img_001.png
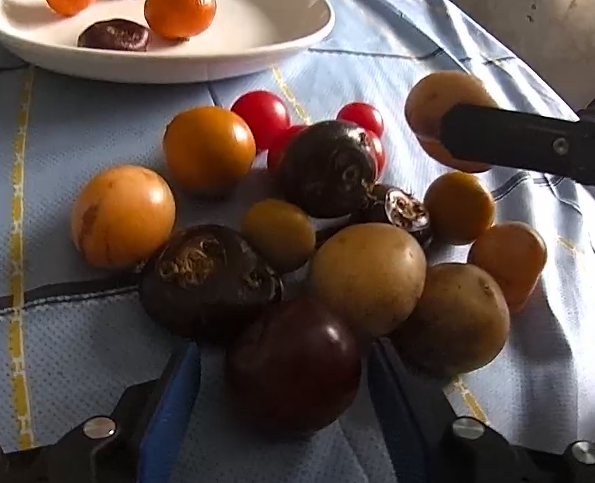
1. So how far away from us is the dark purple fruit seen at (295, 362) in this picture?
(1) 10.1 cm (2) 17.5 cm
(1) 10.1 cm
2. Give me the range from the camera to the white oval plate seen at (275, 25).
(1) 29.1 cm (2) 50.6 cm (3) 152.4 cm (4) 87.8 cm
(1) 29.1 cm
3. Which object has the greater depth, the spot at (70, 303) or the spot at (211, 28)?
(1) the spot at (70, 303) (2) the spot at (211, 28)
(2) the spot at (211, 28)
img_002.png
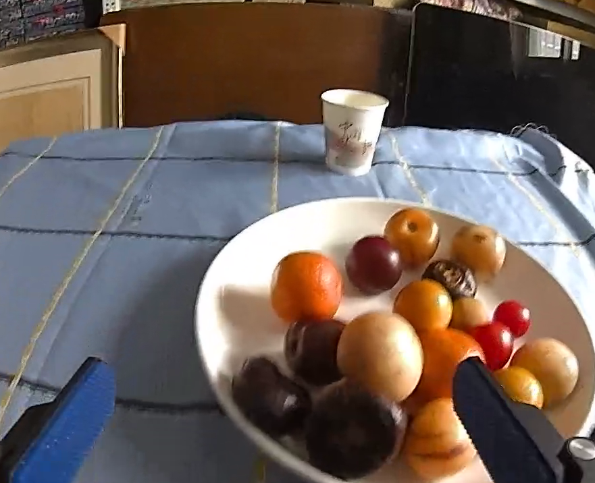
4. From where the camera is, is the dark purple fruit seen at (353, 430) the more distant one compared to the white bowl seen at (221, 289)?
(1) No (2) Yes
(1) No
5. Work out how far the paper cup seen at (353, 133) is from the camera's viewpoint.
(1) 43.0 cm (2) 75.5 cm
(1) 43.0 cm
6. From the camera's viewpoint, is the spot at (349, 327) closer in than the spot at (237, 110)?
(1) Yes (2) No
(1) Yes
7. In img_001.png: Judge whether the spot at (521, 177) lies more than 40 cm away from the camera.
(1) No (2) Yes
(1) No
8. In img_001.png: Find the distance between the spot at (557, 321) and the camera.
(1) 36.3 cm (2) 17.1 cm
(2) 17.1 cm
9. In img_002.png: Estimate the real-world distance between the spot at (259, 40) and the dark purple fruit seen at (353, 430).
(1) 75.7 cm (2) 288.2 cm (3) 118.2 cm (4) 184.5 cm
(3) 118.2 cm
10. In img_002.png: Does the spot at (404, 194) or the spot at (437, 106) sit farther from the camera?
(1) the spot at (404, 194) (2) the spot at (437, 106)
(2) the spot at (437, 106)
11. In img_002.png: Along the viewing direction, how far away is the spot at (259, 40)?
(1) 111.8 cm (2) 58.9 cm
(1) 111.8 cm
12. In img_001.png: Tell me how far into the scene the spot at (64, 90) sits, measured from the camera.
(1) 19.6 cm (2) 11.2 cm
(1) 19.6 cm
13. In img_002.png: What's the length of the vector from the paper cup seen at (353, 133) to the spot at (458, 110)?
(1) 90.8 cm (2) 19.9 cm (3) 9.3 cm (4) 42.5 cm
(1) 90.8 cm
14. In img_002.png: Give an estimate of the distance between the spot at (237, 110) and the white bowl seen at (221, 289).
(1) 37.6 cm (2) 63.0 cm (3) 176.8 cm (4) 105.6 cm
(4) 105.6 cm
